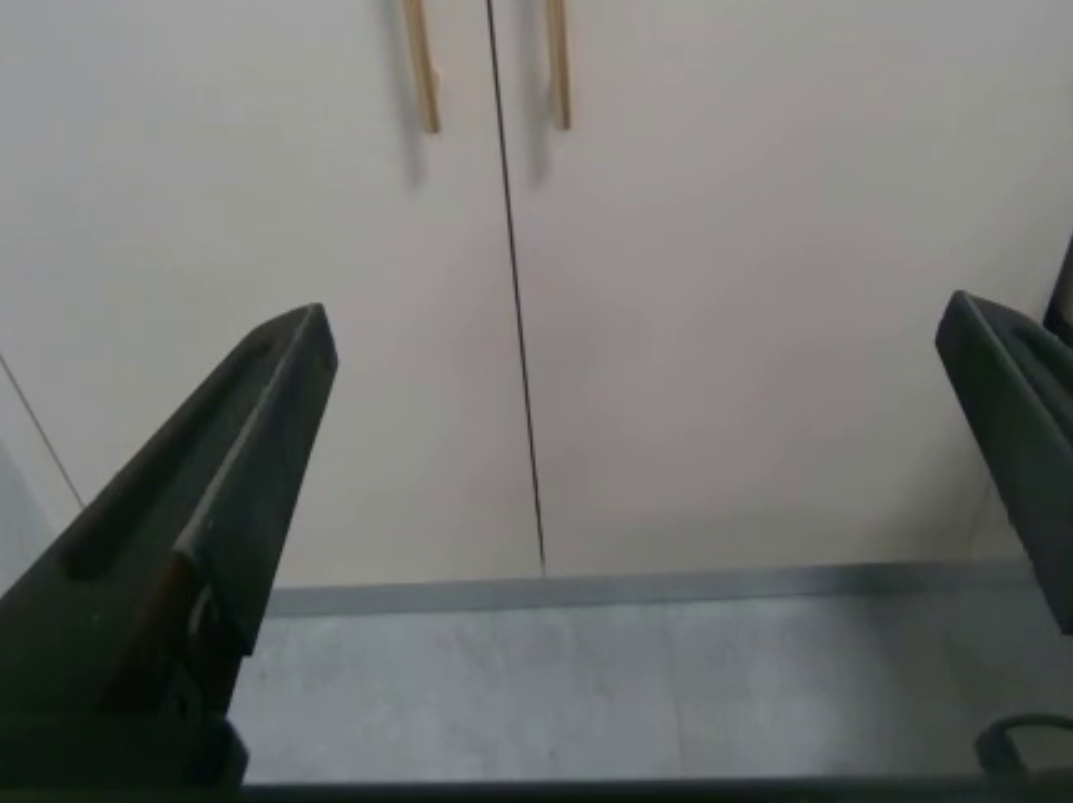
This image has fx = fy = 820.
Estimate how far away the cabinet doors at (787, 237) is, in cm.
52.3
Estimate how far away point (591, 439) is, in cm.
60.8
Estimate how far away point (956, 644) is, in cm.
73.0
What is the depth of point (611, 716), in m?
0.694
